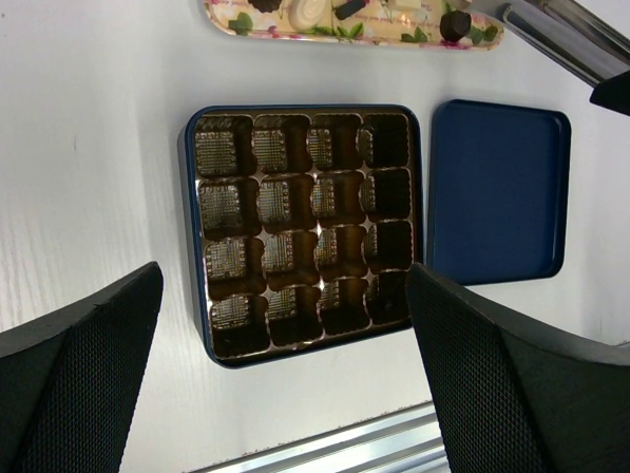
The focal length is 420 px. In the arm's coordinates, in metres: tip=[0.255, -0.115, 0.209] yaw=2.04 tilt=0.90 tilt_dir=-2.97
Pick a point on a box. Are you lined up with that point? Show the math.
Box: pixel (303, 229)
Spot straight below the gripper: (213, 245)
Gap right in the image ≈ 0.072 m
Gap up in the image ≈ 0.009 m
Image right, in the arm's axes = (cos(yaw), sin(yaw)) = (cos(2.04), sin(2.04)) = (-0.452, 0.892)
Image up, in the arm's axes = (-sin(yaw), cos(yaw)) = (-0.892, -0.452)
Move = gap right * image right + gap up * image up = 0.072 * (-0.452, 0.892) + 0.009 * (-0.892, -0.452) = (-0.041, 0.060) m
Goal = tip + move = (0.255, -0.115) + (-0.041, 0.060) = (0.214, -0.055) m
Distance to move = sqrt((-0.041)^2 + 0.060^2) = 0.073 m
Lined up (within 0.02 m)? 0.073 >= 0.02, so no
